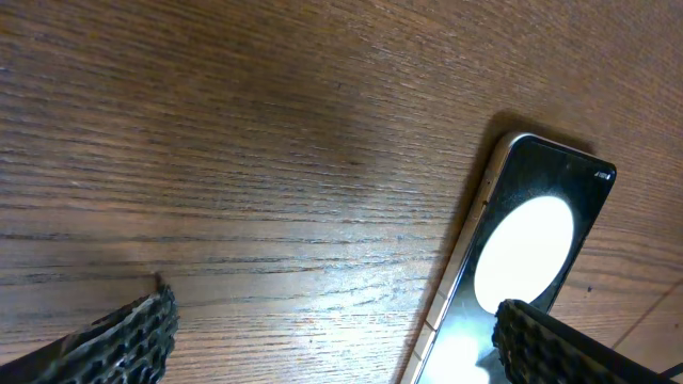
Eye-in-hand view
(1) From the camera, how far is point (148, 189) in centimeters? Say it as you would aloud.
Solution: nine centimetres
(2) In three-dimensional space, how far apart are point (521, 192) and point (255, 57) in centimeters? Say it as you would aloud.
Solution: ten centimetres
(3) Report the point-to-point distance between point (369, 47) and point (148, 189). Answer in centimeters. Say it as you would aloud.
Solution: seven centimetres
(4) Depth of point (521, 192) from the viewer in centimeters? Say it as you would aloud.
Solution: thirteen centimetres
